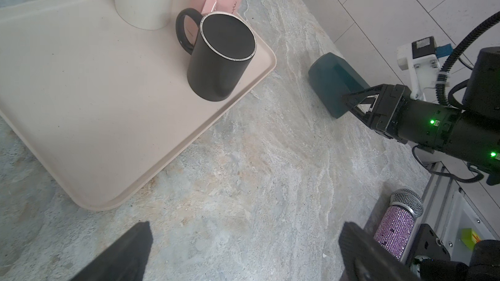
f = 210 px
Should an alarm that triggers when the handle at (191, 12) is left of the gripper in the camera view stay silent?
A: yes
B: no
Answer: B
Which way should the camera turn, right or left, for the tray at (81, 78) to leave the frame before whatever is at the centre of the current view does?
A: left
B: right
Answer: B
